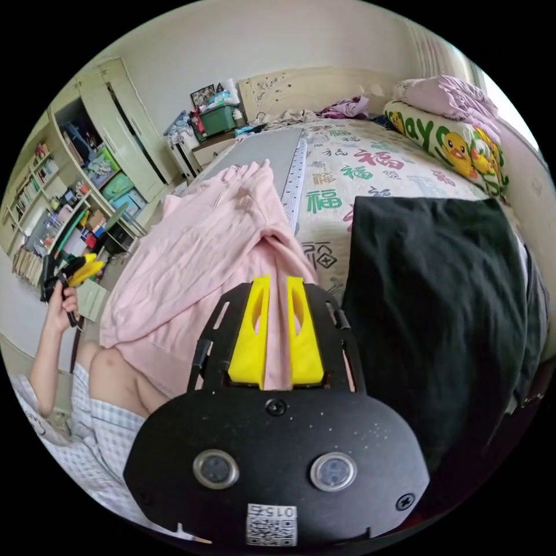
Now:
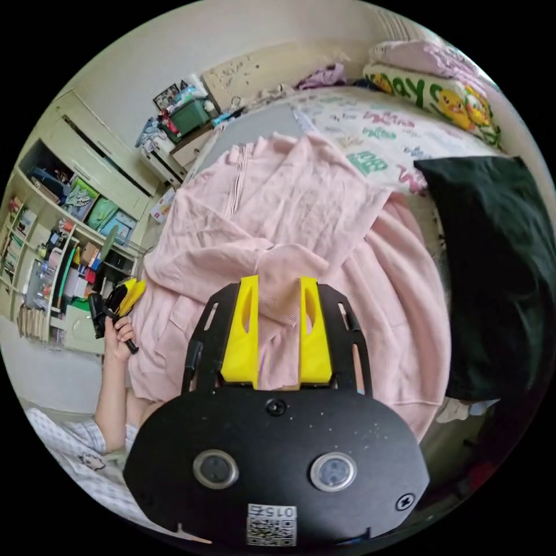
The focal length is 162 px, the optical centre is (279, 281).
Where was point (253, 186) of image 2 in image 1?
[228, 206]
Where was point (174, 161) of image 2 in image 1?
[194, 158]
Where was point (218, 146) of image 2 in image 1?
[229, 157]
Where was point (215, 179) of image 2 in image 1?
[208, 191]
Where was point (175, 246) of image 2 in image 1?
[162, 238]
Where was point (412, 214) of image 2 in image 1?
[337, 249]
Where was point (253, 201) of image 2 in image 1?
[220, 218]
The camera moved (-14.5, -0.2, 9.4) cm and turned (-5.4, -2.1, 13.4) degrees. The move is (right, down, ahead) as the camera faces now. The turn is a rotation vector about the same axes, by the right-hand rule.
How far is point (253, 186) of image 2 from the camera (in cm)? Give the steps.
In image 1: (228, 206)
Lens distortion: too large to triangulate
Estimated depth ≈ 37.9 cm
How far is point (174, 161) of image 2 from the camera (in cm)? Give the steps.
In image 1: (194, 158)
Lens distortion: too large to triangulate
Estimated depth ≈ 142.3 cm
